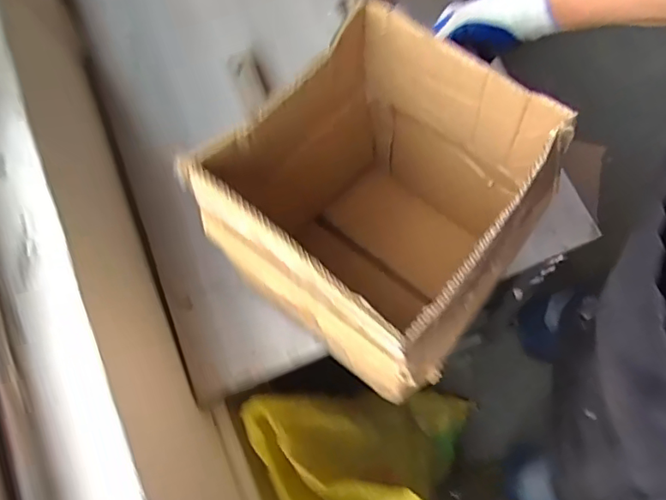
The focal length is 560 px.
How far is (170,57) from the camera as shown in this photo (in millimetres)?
1191

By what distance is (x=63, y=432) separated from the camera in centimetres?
56.5

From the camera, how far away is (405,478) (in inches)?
48.05

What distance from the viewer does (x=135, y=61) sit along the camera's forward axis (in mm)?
1164

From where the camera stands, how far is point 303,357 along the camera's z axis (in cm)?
75.9

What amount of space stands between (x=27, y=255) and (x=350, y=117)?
15.02 inches

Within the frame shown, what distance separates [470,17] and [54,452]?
61.6cm

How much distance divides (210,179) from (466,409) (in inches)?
41.10

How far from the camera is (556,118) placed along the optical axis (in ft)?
1.613

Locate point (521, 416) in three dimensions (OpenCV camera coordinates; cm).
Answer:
(47.5, 41.9, 134.3)

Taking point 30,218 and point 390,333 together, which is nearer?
point 390,333

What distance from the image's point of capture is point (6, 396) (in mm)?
551

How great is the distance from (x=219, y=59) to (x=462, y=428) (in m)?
1.002

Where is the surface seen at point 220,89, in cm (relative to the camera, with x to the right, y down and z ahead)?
(-24.6, -35.5, 130.6)

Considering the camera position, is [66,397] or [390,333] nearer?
[390,333]

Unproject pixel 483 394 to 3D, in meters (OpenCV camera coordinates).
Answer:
(0.372, 0.359, 1.333)

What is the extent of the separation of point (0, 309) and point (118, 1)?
725 millimetres

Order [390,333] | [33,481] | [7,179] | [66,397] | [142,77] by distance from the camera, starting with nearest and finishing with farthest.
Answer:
[390,333] → [33,481] → [66,397] → [7,179] → [142,77]

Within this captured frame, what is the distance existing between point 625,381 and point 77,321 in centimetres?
54.3

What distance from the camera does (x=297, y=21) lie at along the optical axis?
1.254 meters

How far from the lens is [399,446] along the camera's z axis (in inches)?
48.70

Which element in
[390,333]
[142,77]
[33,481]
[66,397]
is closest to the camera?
[390,333]

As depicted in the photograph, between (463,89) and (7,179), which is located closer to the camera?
(463,89)
